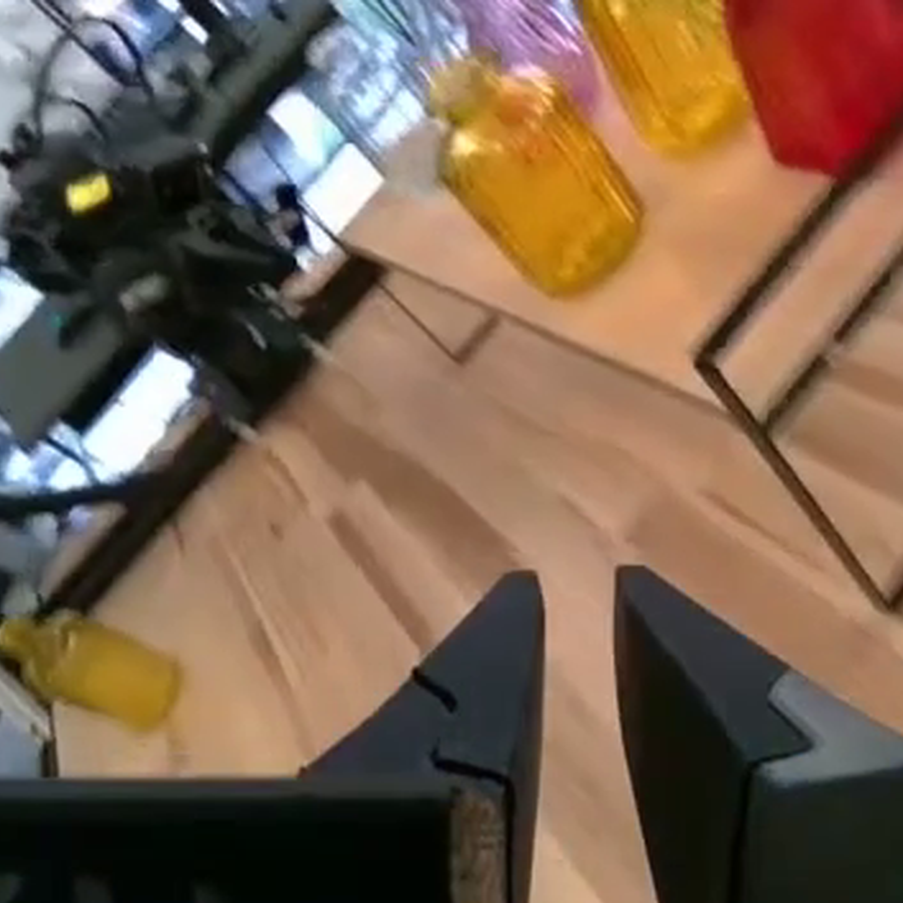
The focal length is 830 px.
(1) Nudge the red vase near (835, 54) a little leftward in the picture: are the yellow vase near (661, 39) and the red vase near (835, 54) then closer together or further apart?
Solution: Closer together
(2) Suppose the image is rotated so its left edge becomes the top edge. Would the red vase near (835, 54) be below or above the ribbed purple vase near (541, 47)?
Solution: Below
